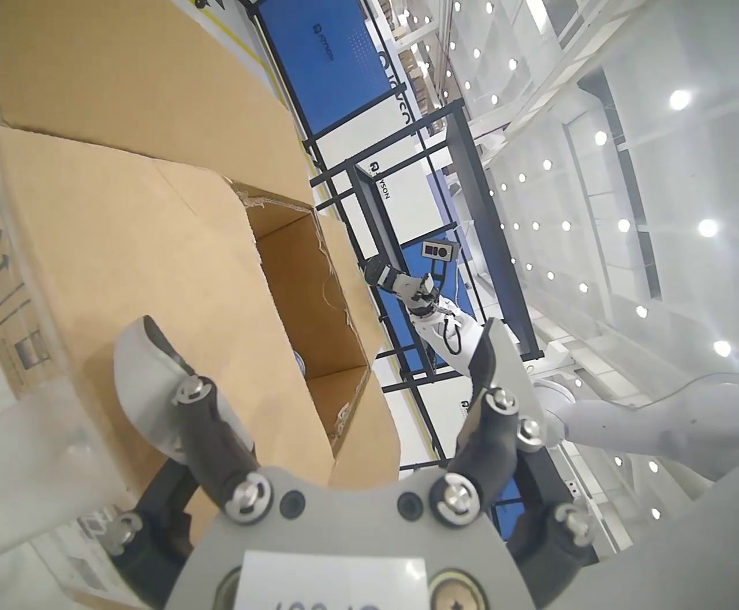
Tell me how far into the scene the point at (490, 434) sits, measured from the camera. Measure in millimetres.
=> 68 mm
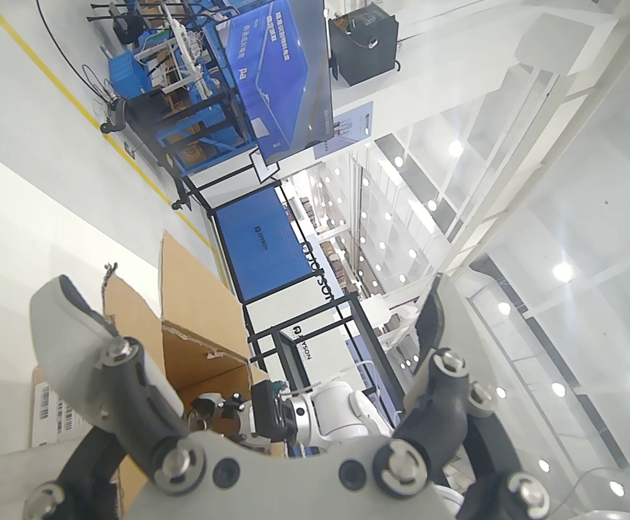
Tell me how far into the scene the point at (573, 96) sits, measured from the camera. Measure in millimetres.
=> 4904 mm
